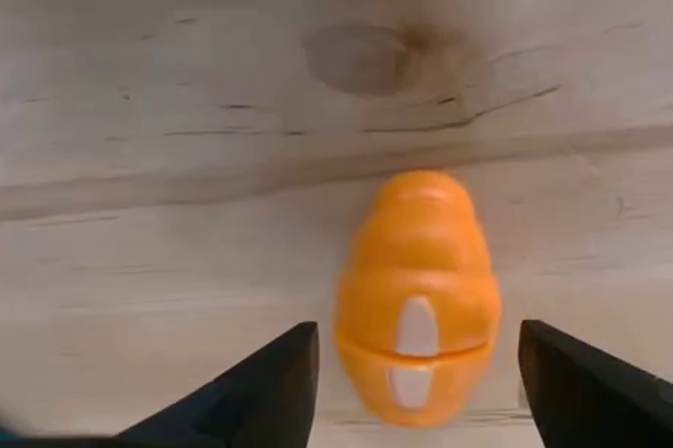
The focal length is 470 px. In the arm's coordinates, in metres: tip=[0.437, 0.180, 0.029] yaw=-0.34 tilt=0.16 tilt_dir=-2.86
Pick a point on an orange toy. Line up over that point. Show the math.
Orange toy: at (418, 297)
Spot straight below the gripper: (427, 340)
Offset right in the image ≈ -0.002 m
Offset up in the image ≈ 0.012 m
Image right, in the arm's axes = (cos(yaw), sin(yaw)) = (cos(-0.34), sin(-0.34)) = (0.943, -0.333)
Image up, in the arm's axes = (-sin(yaw), cos(yaw)) = (0.333, 0.943)
Move = offset right * image right + offset up * image up = -0.002 * (0.943, -0.333) + 0.012 * (0.333, 0.943) = (0.002, 0.012) m
New position = tip + move = (0.437, 0.180) + (0.002, 0.012) = (0.439, 0.192) m
Distance to move = sqrt(0.002^2 + 0.012^2) = 0.012 m
Lined up before the move (within 0.02 m)? 0.012 < 0.02, so yes
